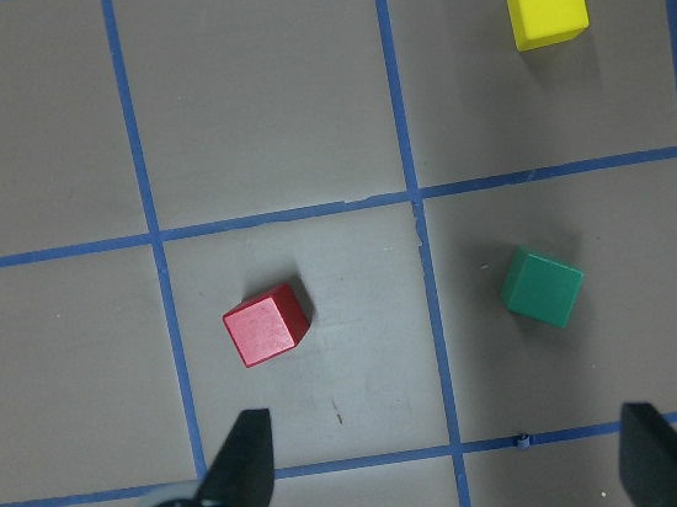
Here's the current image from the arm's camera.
(1) Are my fingertips within 7 inches of the red block near (266, 325)? Reply YES or NO.
Solution: NO
